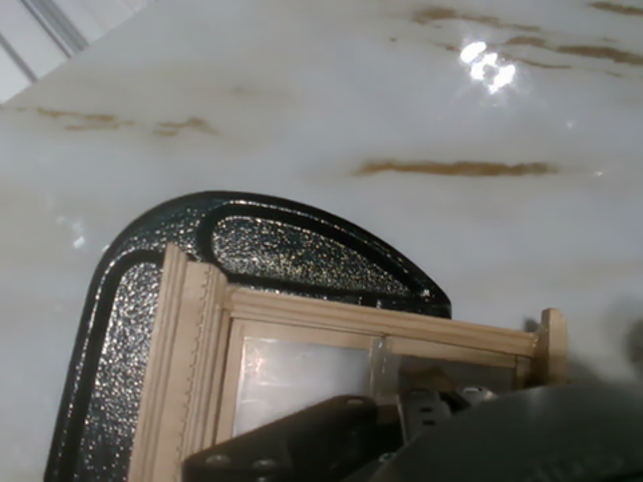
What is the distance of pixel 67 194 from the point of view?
24.9cm

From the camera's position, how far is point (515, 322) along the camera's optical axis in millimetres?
256

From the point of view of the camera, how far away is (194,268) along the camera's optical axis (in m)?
0.217

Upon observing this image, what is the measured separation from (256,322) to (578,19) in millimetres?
207

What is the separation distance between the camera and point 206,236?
0.236m

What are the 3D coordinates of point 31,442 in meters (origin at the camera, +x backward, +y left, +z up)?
(-0.229, 0.110, -0.076)

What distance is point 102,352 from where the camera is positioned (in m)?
0.227

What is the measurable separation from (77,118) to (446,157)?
15.9cm

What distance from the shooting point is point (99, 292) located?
230 mm

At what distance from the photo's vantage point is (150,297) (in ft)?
0.758

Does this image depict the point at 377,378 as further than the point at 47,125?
No

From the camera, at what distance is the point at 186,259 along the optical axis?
8.53 inches

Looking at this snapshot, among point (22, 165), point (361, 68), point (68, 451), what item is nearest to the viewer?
point (68, 451)

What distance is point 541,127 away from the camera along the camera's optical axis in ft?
0.902

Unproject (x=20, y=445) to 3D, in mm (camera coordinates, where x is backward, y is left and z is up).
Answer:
(-229, 113, -77)

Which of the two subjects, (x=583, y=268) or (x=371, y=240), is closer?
(x=371, y=240)

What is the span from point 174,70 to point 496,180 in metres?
0.149

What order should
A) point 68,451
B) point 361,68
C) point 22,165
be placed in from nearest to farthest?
point 68,451 < point 22,165 < point 361,68

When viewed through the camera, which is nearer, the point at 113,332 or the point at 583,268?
the point at 113,332

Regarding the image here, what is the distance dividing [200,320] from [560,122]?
183 mm

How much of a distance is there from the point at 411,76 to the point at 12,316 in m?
0.195

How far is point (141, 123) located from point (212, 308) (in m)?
0.093

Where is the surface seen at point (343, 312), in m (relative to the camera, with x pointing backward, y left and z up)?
(-0.222, -0.008, -0.026)
